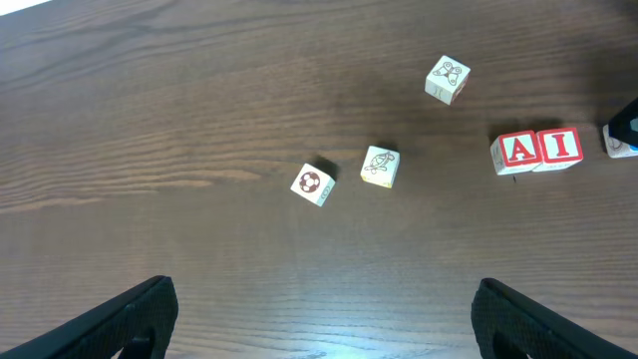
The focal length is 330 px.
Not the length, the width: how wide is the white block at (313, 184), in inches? 1.4 inches
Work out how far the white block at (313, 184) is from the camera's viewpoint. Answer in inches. 12.4 inches
